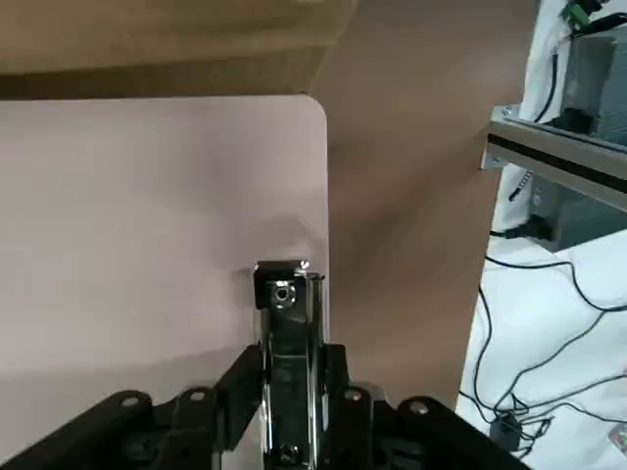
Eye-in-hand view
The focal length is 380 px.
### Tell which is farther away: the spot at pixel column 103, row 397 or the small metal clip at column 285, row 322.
The spot at pixel column 103, row 397, it's more distant.

